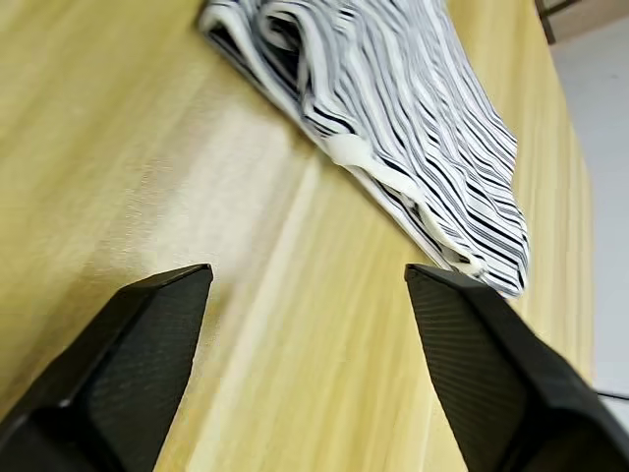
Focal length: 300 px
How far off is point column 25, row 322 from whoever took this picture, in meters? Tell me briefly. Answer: Looking through the camera, point column 25, row 322 is about 0.085 meters away.
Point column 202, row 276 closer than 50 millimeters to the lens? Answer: no
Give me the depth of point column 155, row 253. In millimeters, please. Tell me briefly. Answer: The distance from the camera to point column 155, row 253 is 110 millimeters.
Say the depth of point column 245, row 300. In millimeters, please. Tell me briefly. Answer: The camera sees point column 245, row 300 at a depth of 131 millimeters.
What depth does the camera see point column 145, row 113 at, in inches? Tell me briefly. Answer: In camera coordinates, point column 145, row 113 has a depth of 4.4 inches.
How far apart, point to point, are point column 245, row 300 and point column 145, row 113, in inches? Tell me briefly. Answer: distance from point column 245, row 300 to point column 145, row 113 is roughly 3.2 inches
